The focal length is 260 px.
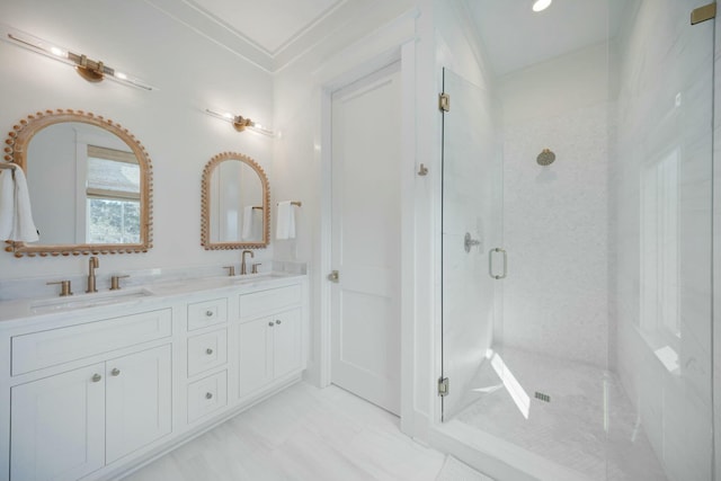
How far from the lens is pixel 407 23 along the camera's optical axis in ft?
4.87

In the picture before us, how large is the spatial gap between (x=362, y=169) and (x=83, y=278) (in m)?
1.79

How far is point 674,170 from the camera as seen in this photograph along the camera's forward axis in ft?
3.41

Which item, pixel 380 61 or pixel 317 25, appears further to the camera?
pixel 317 25

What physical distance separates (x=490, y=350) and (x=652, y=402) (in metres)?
1.16

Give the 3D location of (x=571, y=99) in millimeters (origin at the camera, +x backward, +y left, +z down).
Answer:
(-2139, -1750, -1167)

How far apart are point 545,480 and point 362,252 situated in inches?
56.7

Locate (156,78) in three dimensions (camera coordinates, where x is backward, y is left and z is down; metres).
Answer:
(-1.75, 1.39, -1.10)

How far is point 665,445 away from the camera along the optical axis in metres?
1.11

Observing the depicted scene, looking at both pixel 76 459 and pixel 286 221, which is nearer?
pixel 76 459

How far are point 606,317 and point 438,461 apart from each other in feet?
5.96

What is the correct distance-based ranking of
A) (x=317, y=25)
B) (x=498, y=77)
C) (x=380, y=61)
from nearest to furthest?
(x=380, y=61) < (x=317, y=25) < (x=498, y=77)

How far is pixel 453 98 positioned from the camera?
1.54 meters

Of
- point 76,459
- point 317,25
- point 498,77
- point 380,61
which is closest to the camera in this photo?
point 76,459

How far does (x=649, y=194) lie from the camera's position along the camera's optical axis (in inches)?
50.1

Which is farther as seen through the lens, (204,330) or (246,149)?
(246,149)

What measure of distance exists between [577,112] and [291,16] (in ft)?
7.85

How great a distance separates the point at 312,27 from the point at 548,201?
2.42m

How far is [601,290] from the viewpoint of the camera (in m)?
2.09

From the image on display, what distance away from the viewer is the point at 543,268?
2.31 m

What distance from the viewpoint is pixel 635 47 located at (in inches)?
57.0

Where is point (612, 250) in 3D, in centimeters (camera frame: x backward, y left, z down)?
(-199, -194, 8)

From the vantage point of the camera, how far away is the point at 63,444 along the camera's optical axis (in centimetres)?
105
